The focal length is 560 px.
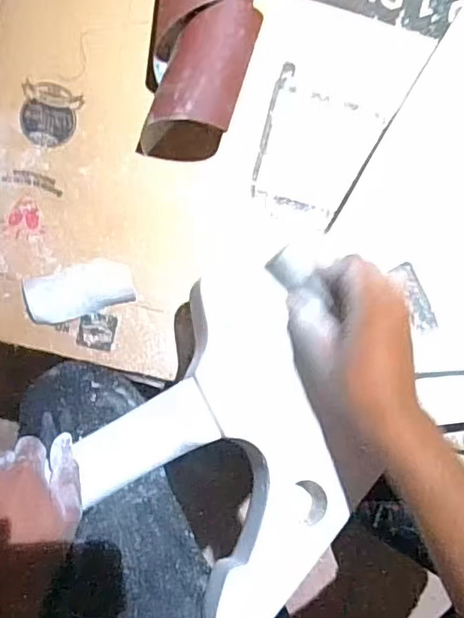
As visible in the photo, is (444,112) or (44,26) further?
(444,112)

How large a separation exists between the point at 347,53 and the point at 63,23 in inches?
11.05

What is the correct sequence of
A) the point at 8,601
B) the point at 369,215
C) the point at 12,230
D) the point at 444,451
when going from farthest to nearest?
the point at 369,215 > the point at 12,230 > the point at 444,451 > the point at 8,601

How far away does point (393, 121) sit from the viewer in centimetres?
63.5

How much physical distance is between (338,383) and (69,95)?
15.04 inches

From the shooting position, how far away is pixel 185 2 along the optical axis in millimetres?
547

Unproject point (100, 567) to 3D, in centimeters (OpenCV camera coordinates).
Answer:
(-10.3, 20.5, 40.6)

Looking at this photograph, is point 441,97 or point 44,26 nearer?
point 44,26

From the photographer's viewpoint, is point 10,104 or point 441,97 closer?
point 10,104

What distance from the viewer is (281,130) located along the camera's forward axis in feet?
2.014

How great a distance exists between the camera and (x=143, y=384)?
0.553m

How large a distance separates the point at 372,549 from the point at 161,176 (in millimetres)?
406

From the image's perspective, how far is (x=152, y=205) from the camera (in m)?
0.570

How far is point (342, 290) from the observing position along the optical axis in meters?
0.438

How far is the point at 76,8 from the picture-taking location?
590 mm

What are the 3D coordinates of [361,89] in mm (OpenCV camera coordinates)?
(125, -210, 632)

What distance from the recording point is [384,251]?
0.631m

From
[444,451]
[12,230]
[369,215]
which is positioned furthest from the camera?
[369,215]

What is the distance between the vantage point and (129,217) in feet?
1.852

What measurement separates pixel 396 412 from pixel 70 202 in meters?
0.360

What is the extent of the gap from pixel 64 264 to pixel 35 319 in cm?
6.0

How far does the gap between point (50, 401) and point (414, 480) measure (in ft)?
0.975

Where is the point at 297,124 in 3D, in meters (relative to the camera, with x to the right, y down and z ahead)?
(0.061, -0.177, 0.618)
